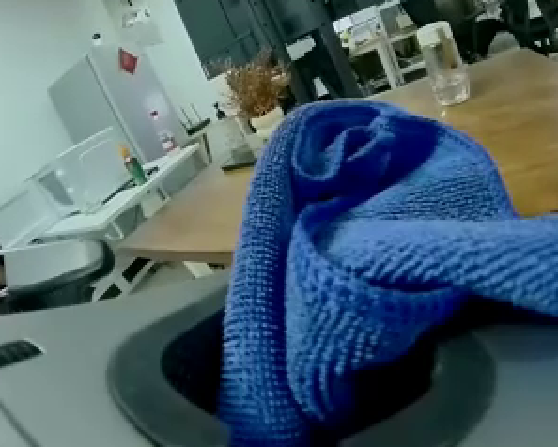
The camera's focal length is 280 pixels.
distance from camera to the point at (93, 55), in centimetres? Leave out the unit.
135.3

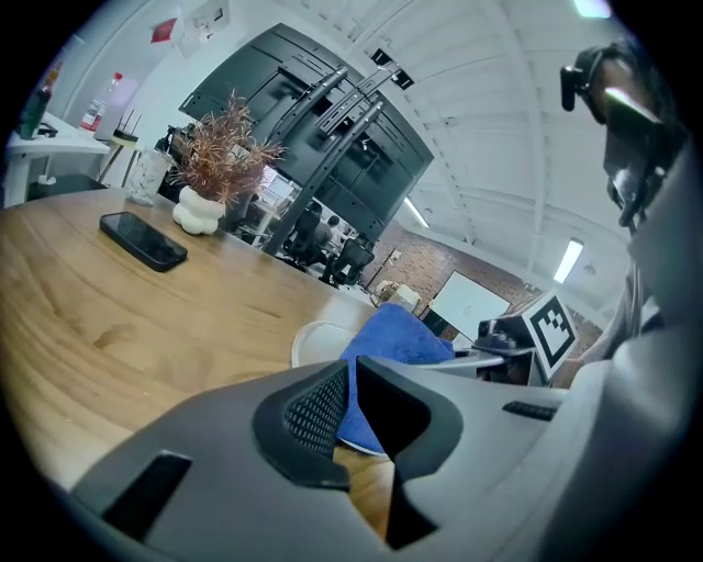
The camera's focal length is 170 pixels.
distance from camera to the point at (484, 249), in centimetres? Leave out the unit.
318.0

